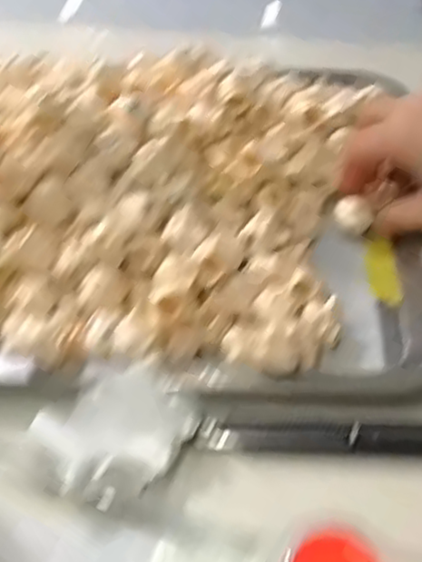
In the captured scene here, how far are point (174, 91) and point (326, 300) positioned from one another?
0.486 feet

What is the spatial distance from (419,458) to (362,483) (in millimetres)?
27

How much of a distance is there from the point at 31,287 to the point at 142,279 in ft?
0.168

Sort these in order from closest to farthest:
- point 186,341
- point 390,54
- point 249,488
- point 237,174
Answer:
point 249,488 → point 186,341 → point 237,174 → point 390,54

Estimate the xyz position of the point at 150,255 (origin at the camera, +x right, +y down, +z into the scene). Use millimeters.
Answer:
(-29, -12, 344)

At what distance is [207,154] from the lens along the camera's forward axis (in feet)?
1.270

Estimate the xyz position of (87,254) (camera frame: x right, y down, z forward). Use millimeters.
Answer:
(-57, -12, 337)

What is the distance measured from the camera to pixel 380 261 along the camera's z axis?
1.245 ft

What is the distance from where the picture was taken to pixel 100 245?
0.335 meters

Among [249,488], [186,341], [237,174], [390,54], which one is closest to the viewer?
[249,488]

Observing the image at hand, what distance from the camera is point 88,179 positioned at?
356 mm

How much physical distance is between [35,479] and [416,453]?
158 millimetres

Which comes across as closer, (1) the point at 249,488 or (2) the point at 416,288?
(1) the point at 249,488

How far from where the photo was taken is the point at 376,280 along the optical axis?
0.374 m

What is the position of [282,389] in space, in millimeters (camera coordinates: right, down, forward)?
(32, 48, 319)

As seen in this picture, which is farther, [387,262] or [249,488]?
[387,262]

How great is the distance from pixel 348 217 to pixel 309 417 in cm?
12.3

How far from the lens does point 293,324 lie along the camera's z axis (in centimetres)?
31.9

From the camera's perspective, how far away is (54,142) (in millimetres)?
350

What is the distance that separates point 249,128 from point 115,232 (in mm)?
104

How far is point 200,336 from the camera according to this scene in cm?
33.7

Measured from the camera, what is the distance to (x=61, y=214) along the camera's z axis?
35.6 centimetres

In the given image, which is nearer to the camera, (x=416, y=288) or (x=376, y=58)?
(x=416, y=288)
